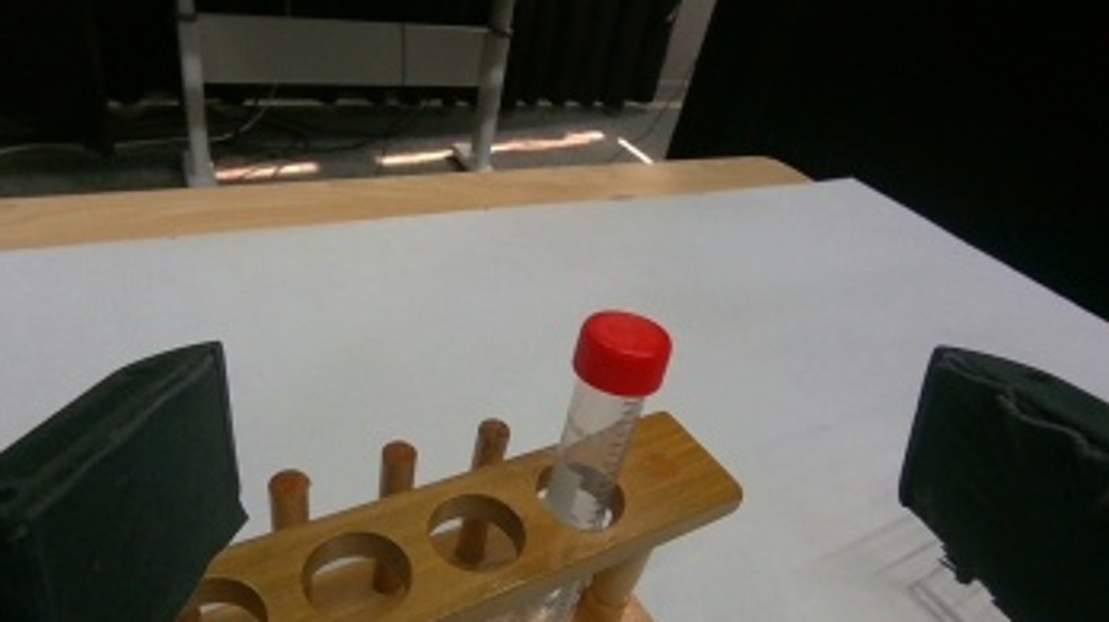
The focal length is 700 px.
The red cap near (623,352): how wide, in m? Answer in a sentence.

The true width of the red cap near (623,352) is 0.019 metres.

